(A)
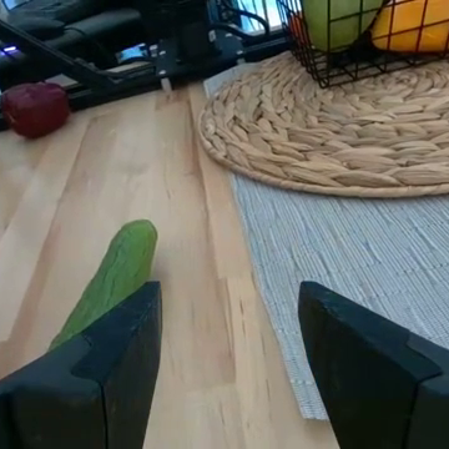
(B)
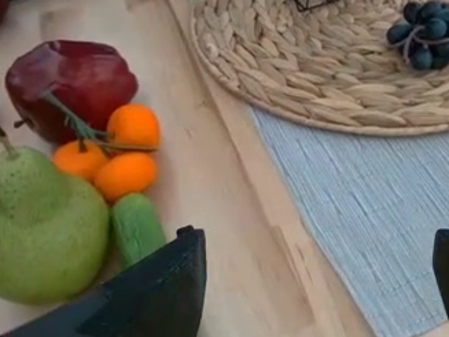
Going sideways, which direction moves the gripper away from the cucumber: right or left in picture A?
right
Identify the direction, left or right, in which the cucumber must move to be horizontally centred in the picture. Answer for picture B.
right
